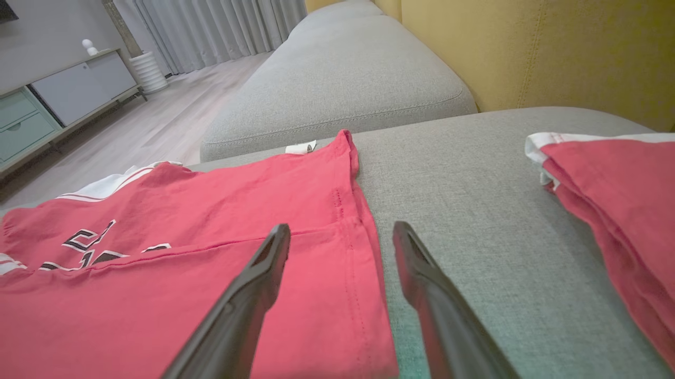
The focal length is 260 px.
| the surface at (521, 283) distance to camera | 0.140 m |
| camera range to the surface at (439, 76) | 0.490 m |
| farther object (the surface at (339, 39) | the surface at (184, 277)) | The surface at (339, 39) |
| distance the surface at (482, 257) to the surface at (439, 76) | 0.450 m |
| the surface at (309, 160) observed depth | 0.256 m |
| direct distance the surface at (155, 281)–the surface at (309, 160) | 0.160 m |
